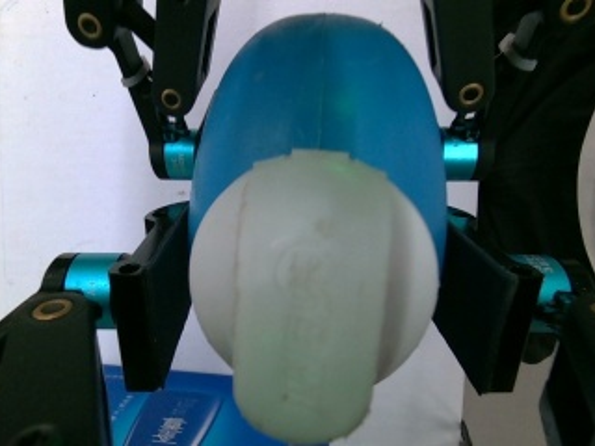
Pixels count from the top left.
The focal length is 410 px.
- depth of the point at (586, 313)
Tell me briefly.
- I'd estimate 2.6 inches.
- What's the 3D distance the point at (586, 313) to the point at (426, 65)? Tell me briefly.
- I get 14.6 inches.
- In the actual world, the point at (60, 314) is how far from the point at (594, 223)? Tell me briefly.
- The distance is about 16.5 inches.
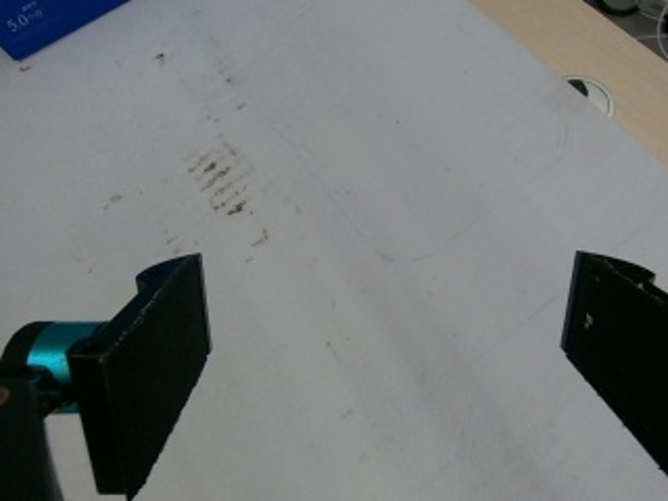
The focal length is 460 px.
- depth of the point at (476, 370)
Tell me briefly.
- I'd estimate 11.2 inches.
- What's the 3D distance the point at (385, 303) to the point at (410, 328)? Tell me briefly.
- I get 0.9 inches.
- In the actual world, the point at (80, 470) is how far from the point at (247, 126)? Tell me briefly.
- The distance is about 10.7 inches.
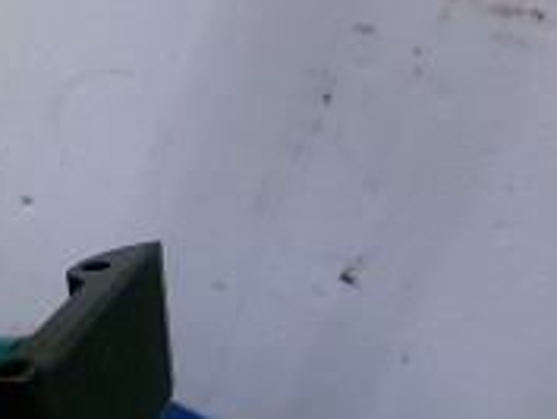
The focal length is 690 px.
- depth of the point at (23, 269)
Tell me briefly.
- I'd estimate 13.1 inches.
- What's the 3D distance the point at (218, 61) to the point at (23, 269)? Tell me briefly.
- I get 5.3 inches.
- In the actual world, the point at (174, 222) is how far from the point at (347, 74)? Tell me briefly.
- The distance is about 3.9 inches.
